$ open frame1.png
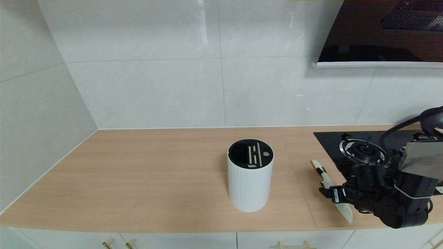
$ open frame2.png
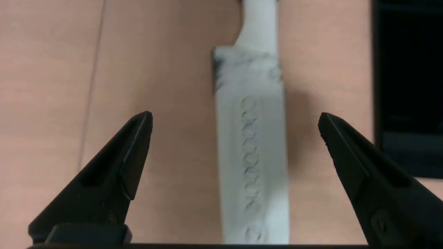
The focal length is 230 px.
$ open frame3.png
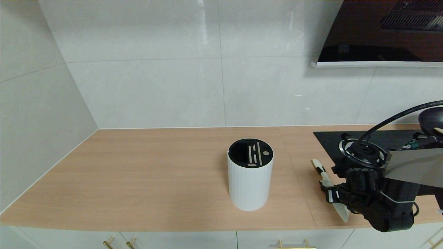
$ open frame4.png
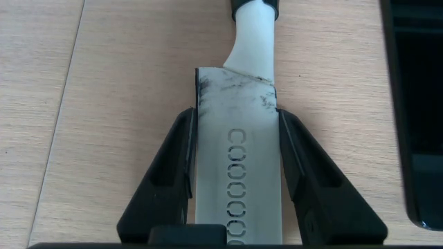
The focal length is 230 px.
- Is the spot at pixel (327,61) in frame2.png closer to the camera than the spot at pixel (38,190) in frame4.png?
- no
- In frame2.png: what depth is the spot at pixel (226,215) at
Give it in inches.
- 6.1 inches
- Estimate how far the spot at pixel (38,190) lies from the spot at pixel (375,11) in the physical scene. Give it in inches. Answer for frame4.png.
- 10.1 inches
